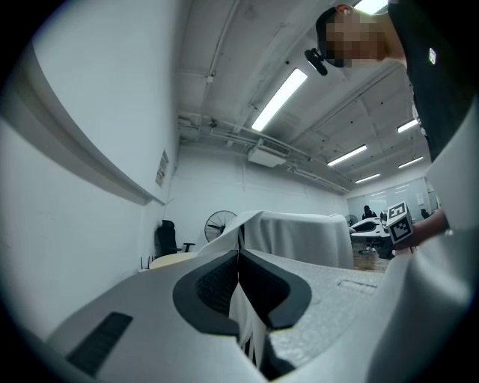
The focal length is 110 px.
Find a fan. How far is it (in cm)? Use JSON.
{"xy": [217, 222], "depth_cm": 225.6}
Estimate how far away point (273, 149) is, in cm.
261.7
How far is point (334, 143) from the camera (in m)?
3.09
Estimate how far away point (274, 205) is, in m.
3.26
